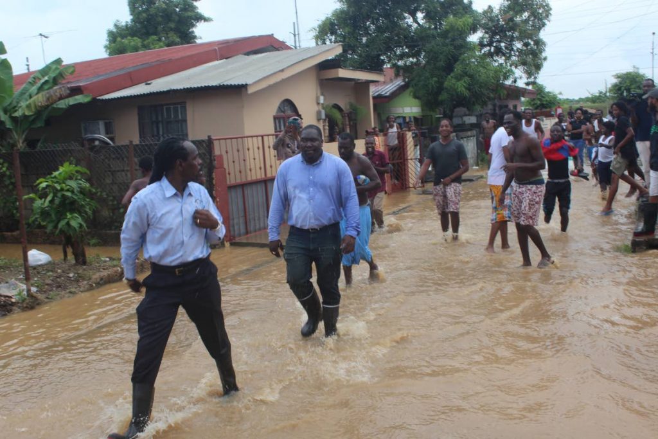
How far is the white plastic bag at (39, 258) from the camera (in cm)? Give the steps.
Edges: (27, 257), (51, 257)
Real span ≈ 34.9 cm
Span in pixels = 51 - 27 = 24 px
Focal length ≈ 630 px
Distance from the camera = focal length * real span / span in pixels = 630 * 34.9 / 24 = 916.1 cm
